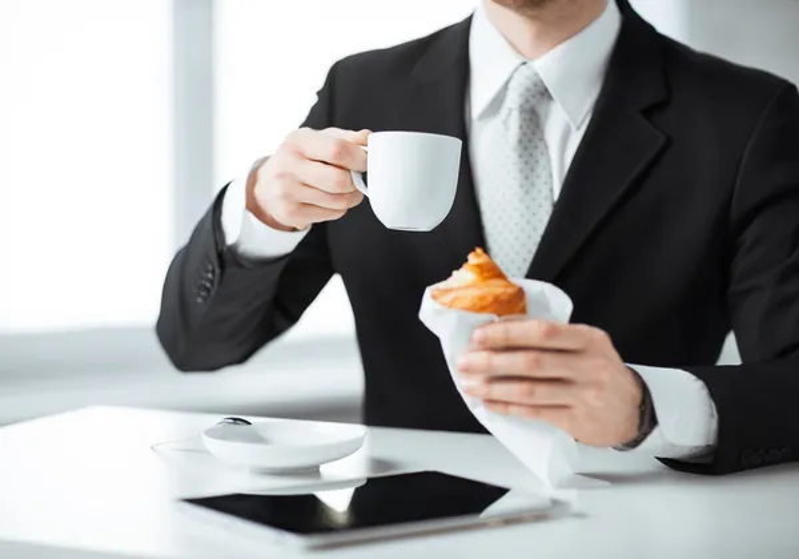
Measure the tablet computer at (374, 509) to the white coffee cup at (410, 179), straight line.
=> They're about 0.31 m apart.
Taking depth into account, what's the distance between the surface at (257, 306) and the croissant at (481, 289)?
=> ~0.52 m
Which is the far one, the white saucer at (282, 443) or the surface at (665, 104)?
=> The surface at (665, 104) is the farther one.
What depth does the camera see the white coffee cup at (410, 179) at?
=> I'd estimate 1.48 m.
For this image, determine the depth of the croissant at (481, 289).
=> 1.43 m or so.
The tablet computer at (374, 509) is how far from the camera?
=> Close to 1.30 m.
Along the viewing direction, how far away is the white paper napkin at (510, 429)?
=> 1.45 m or so.
